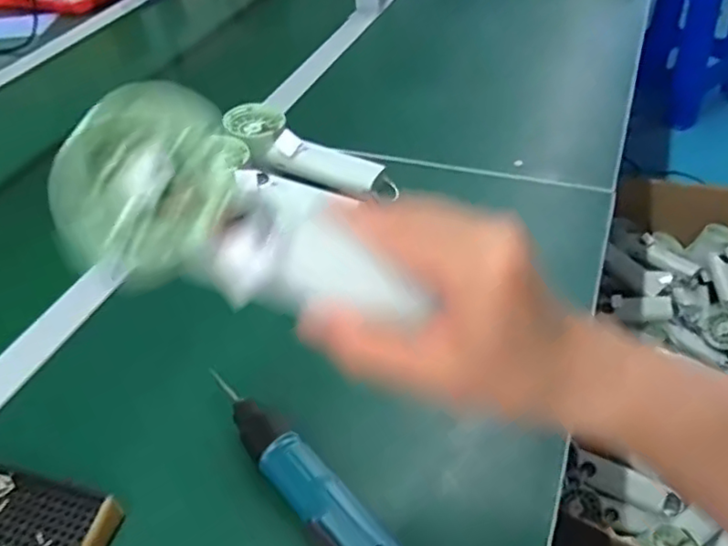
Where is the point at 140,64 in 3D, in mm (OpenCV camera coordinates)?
(-437, -407, 1250)

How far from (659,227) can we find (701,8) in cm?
131.3

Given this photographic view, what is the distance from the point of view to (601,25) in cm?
120.0

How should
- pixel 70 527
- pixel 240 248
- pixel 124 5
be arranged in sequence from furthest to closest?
pixel 124 5 → pixel 70 527 → pixel 240 248

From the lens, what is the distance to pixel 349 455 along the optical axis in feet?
1.473

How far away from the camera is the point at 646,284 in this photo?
3.684 feet

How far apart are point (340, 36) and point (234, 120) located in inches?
17.67

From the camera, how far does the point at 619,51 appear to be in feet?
3.884

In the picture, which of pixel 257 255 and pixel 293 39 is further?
pixel 293 39

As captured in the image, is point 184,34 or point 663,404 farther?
point 184,34

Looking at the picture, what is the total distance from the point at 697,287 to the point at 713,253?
0.067 metres

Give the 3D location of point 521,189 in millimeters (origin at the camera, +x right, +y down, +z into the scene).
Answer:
(168, -89, 683)

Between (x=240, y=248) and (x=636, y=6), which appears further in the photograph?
(x=636, y=6)

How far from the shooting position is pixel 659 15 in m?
2.358

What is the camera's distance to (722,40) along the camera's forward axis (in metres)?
2.315

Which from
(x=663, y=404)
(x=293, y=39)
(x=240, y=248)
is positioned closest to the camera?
(x=240, y=248)

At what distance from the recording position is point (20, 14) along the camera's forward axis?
1113 millimetres

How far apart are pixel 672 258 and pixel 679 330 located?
14.5cm

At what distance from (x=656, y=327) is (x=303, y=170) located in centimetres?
73.6

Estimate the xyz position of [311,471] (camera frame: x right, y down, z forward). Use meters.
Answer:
(-0.032, 0.120, 0.386)

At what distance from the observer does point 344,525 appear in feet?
1.169

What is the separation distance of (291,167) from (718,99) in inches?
91.43

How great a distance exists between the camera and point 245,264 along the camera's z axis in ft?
0.863
